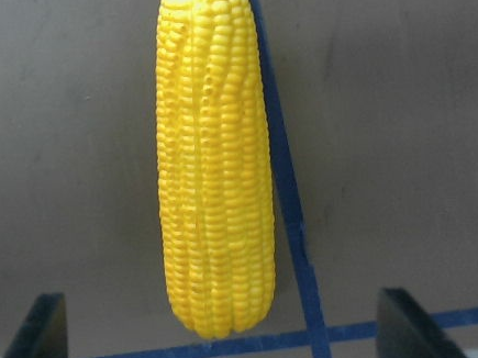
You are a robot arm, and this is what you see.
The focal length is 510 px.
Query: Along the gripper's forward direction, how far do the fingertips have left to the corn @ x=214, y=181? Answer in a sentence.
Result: In the gripper's forward direction, the gap from the tips to the corn @ x=214, y=181 measures 5.0 centimetres.
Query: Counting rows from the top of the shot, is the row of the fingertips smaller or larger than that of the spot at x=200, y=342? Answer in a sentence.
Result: The row number is smaller for the fingertips.
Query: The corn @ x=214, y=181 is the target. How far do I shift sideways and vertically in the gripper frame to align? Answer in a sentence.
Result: To center the corn @ x=214, y=181 on the tool axis, the gripper moves 0.3 centimetres to the right and 2.7 centimetres up.
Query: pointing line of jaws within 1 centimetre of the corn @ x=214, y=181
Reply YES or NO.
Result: NO
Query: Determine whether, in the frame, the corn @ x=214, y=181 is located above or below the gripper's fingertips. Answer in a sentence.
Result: The corn @ x=214, y=181 appears above the gripper's fingertips in the frame.
